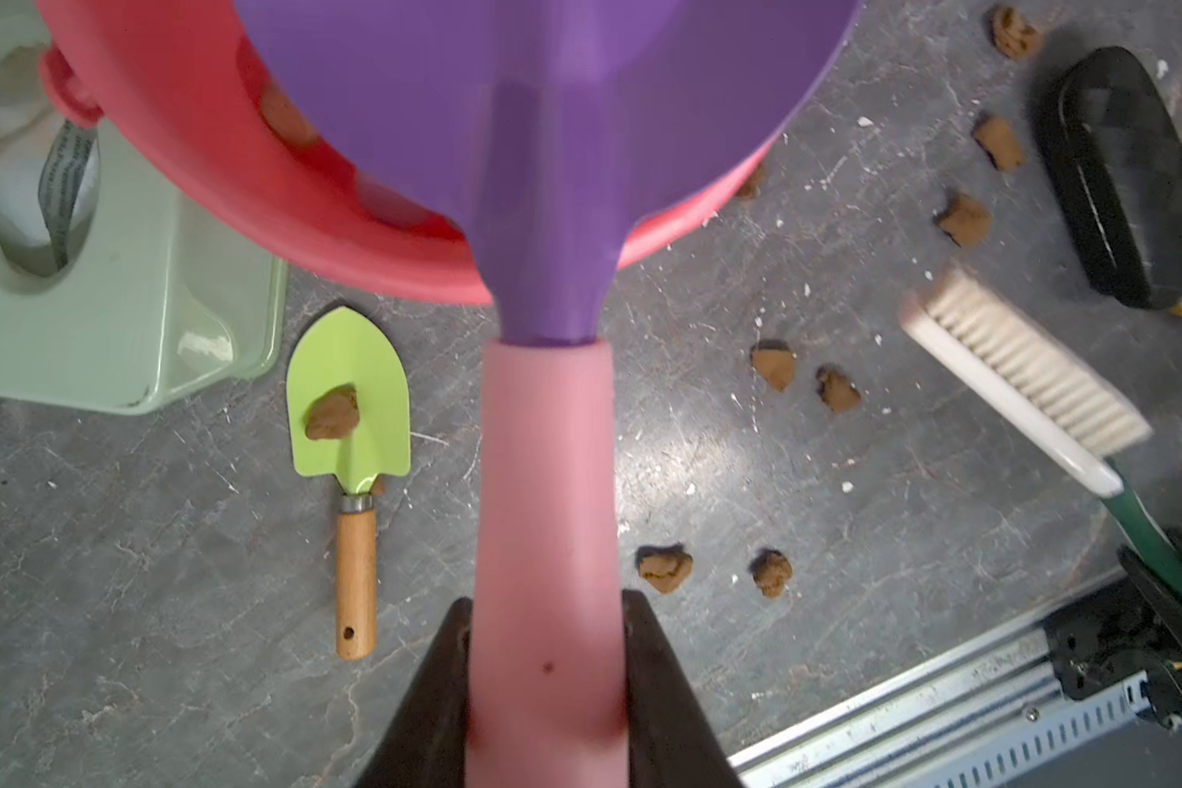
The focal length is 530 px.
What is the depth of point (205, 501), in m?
0.320
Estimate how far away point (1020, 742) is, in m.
0.414
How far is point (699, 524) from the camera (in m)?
0.356
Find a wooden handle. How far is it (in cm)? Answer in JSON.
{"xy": [358, 524], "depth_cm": 31.1}
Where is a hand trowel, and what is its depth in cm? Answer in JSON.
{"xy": [342, 355], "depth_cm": 31.1}
